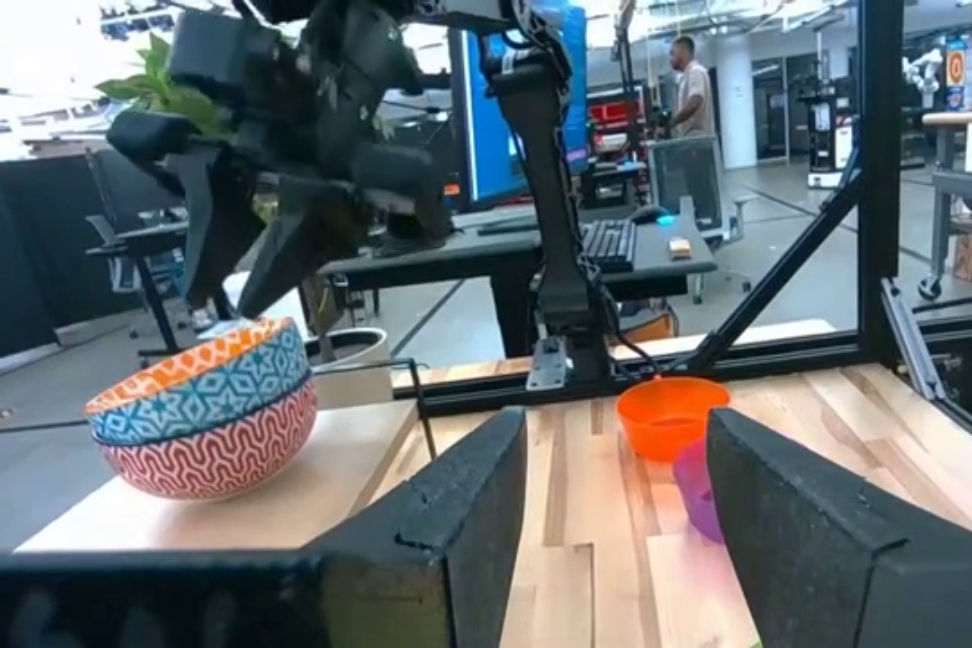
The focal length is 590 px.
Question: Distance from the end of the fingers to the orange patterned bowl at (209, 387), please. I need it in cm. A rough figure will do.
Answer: 28cm

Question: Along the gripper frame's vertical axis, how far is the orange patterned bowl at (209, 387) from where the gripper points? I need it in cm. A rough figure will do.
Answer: 8cm down

